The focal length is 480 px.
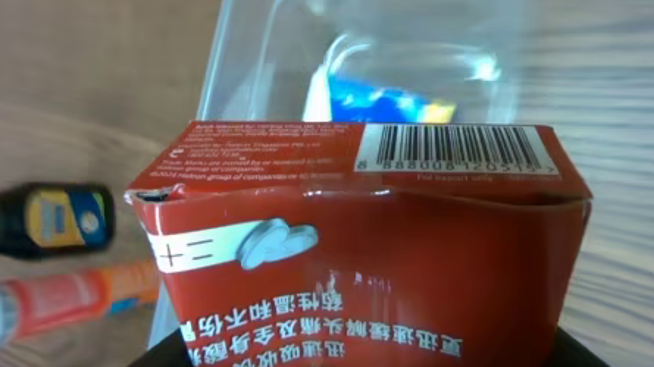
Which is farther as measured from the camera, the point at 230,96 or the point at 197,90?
the point at 197,90

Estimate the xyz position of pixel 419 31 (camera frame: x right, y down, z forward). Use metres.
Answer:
(0.057, -0.093, 0.284)

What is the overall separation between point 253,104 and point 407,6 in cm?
11.7

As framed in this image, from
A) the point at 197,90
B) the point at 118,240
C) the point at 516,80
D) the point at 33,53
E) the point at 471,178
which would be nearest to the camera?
the point at 471,178

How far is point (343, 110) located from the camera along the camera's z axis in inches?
10.12

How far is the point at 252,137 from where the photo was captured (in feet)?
0.260

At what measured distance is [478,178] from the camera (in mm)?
65

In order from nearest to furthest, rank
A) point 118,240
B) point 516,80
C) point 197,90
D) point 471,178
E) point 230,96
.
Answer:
point 471,178 < point 230,96 < point 516,80 < point 197,90 < point 118,240

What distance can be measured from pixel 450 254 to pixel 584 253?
8.64 inches

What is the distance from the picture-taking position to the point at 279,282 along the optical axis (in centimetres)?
7.1

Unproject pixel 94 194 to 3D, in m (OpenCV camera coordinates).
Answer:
(-0.170, 0.008, 0.365)

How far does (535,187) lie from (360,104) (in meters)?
0.197

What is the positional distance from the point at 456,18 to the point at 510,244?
0.245 meters

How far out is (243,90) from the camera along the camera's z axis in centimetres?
24.2

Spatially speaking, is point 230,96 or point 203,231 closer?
point 203,231

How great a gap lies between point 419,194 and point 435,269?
12 millimetres

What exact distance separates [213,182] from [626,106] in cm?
24.9

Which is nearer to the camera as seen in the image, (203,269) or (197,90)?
(203,269)

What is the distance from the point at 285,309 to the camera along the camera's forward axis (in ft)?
0.240

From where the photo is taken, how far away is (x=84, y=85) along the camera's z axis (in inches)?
15.23

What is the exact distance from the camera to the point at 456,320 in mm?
70

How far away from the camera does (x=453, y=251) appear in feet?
0.214

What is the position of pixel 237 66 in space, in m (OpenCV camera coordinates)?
(-0.043, -0.057, 0.235)
